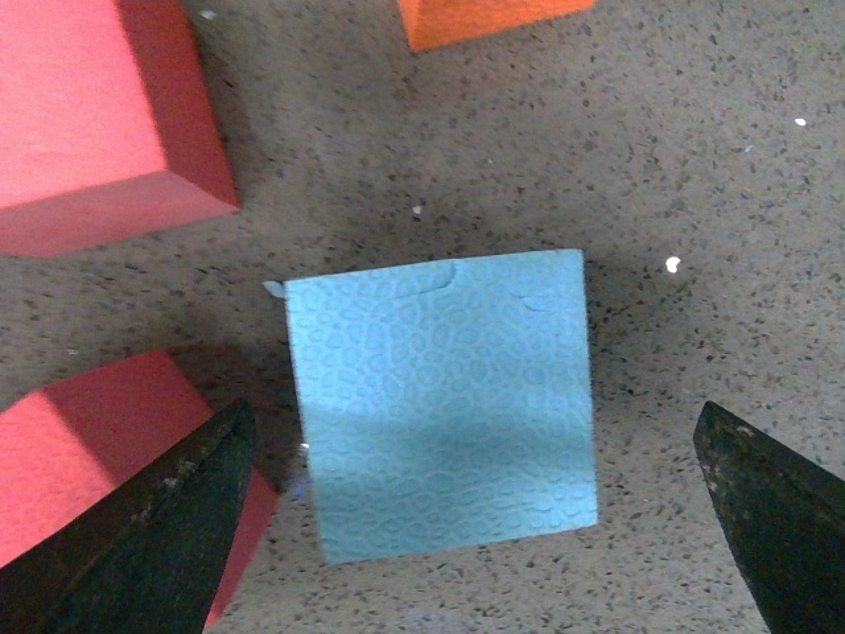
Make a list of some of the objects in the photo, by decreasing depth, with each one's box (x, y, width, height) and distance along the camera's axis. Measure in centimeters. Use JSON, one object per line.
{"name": "blue square block", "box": [285, 250, 312, 313], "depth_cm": 10.2}
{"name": "red block", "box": [0, 351, 279, 274], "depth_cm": 9.9}
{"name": "red block", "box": [0, 0, 238, 256], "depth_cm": 9.5}

